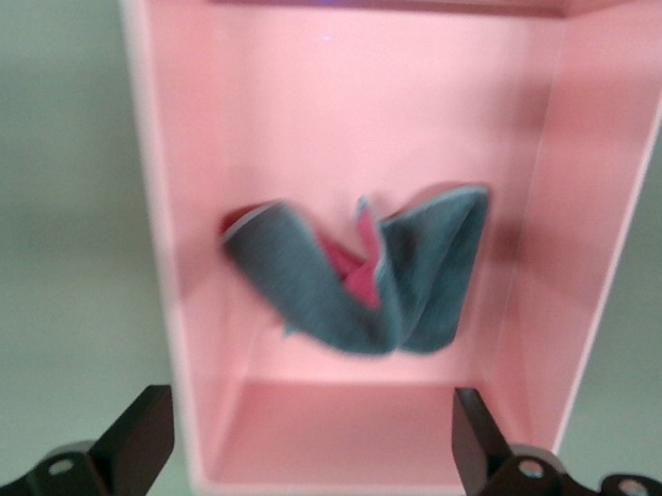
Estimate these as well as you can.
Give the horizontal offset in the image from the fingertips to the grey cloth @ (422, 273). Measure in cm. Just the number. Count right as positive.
6.4

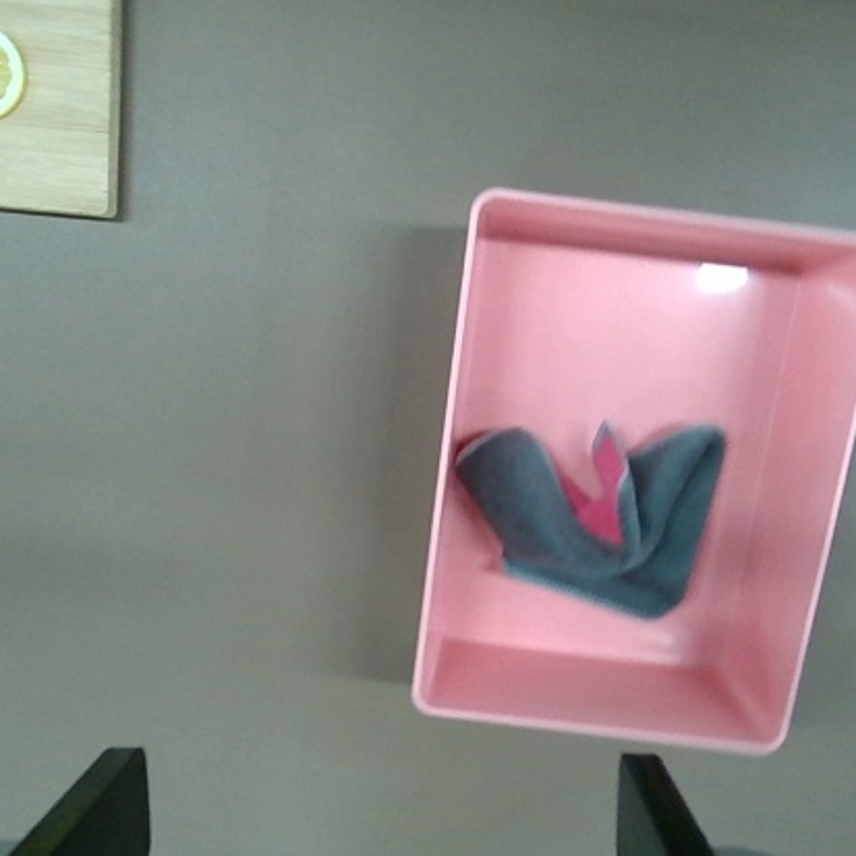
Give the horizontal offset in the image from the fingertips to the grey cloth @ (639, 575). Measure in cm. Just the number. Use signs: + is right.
15.2

